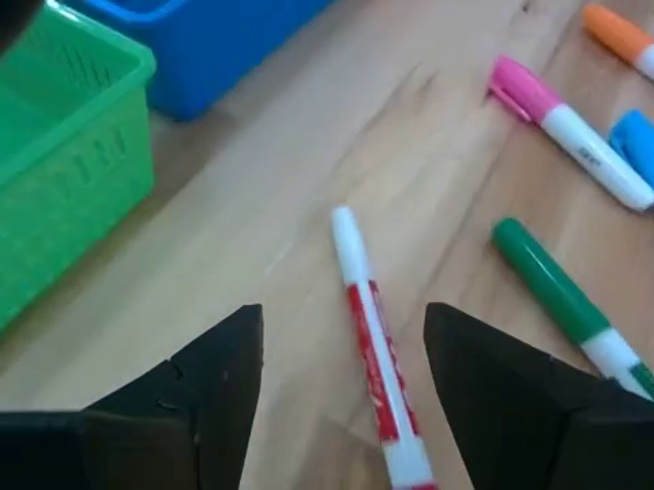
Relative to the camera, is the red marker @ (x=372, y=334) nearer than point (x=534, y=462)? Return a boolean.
false
